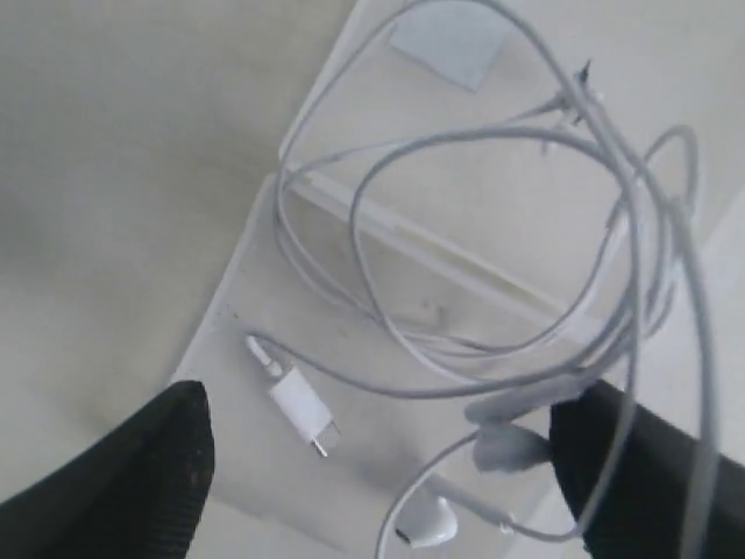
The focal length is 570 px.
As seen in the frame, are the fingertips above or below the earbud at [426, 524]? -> Above.
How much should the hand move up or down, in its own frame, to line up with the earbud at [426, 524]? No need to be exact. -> Down 5 centimetres.
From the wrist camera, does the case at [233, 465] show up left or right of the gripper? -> Left.
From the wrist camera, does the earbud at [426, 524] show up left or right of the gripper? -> Right.
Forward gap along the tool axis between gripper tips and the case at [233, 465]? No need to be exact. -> 3 centimetres.
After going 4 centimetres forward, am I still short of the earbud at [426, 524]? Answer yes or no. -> No.
